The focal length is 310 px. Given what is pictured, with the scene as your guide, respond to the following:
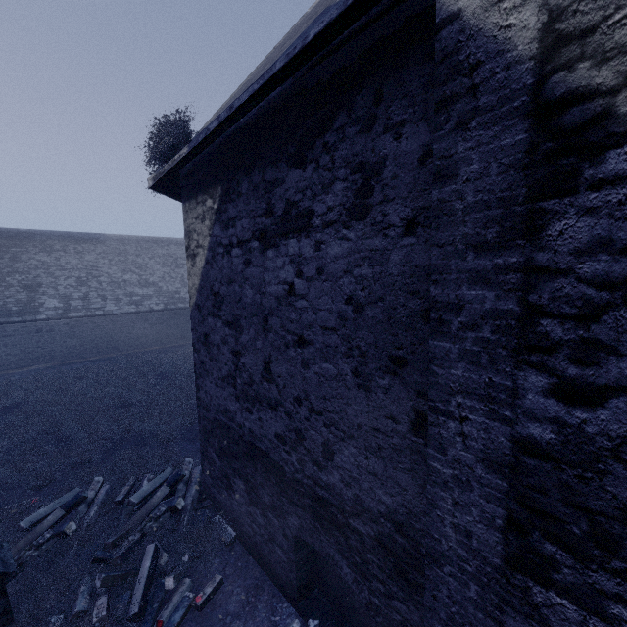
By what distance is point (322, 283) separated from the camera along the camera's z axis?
3.48 metres

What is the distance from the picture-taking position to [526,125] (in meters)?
1.38

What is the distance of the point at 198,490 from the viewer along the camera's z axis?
7.13 m

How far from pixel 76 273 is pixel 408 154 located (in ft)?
89.7

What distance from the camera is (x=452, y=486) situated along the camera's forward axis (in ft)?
5.99

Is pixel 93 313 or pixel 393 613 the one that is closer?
pixel 393 613

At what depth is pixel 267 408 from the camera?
4691 mm

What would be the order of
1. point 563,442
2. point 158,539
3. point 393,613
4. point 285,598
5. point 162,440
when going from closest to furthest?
point 563,442, point 393,613, point 285,598, point 158,539, point 162,440

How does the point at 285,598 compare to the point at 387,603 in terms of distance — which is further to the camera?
the point at 285,598

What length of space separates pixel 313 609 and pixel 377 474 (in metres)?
3.23

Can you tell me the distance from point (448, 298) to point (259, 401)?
3.79m

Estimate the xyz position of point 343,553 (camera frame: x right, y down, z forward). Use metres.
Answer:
(0.36, 2.91, 3.81)

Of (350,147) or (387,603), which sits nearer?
(350,147)

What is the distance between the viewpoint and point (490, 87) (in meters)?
1.48

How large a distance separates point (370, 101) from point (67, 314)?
2441 centimetres

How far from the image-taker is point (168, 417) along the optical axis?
424 inches

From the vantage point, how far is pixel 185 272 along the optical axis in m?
27.9

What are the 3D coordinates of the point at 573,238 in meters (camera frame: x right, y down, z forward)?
(1.08, -0.31, 1.30)

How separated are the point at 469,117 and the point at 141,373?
1728cm

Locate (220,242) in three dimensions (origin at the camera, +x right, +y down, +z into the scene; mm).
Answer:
(-1577, -1210, 5340)

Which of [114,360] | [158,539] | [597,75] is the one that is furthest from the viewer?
[114,360]

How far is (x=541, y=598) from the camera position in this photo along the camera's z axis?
1521 millimetres

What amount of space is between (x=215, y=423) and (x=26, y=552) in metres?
3.66
